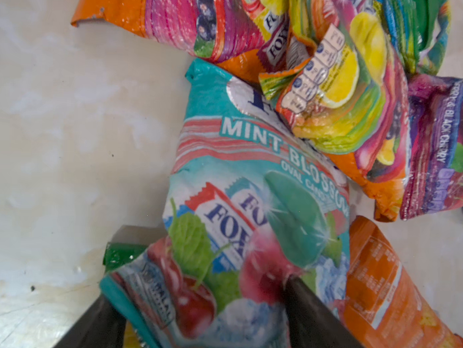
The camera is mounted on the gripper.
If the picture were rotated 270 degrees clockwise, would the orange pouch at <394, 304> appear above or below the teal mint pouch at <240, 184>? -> above
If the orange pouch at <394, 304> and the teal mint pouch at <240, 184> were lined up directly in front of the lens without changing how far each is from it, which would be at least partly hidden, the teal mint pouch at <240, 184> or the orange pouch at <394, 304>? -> the orange pouch
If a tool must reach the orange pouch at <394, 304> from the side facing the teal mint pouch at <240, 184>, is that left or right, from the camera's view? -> left
